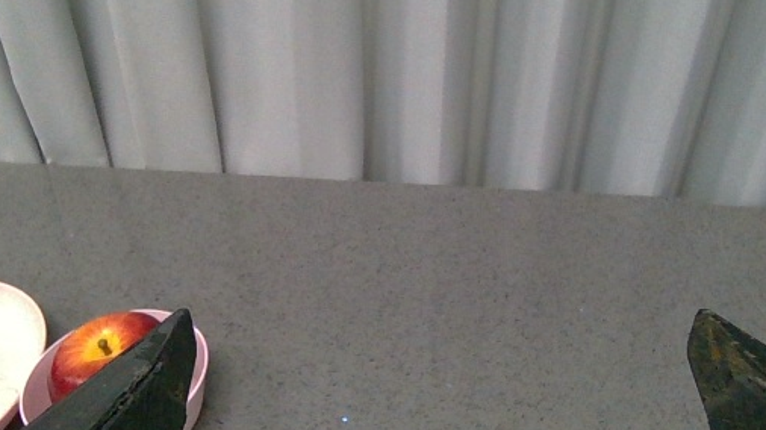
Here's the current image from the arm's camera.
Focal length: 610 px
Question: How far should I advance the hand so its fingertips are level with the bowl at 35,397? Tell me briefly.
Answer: Approximately 201 mm.

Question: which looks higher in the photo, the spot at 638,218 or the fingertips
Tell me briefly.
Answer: The spot at 638,218 is higher in the photo.

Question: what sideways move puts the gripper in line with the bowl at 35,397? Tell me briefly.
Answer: Approximately 240 mm to the left.

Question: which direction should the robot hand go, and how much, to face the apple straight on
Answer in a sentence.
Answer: That's 192 mm to the left and 216 mm down.

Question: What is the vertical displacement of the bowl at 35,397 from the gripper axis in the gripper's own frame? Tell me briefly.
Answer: 253 mm down in the wrist view.

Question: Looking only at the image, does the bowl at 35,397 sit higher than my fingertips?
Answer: No.

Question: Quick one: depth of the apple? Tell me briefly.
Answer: 399 mm.

